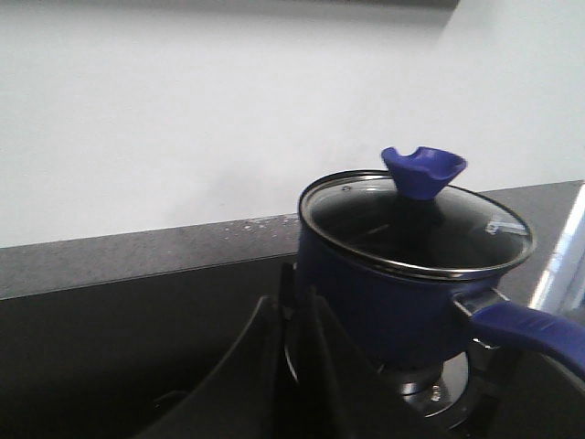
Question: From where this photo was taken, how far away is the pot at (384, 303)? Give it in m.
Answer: Around 0.299 m.

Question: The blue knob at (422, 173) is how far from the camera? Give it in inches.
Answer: Its depth is about 11.8 in.

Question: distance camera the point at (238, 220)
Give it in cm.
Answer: Looks like 60.8 cm.

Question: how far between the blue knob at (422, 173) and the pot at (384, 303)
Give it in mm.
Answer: It's about 90 mm.

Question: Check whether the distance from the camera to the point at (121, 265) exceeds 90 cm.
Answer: No.

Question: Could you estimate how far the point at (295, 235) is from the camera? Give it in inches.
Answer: 23.1 in or so.

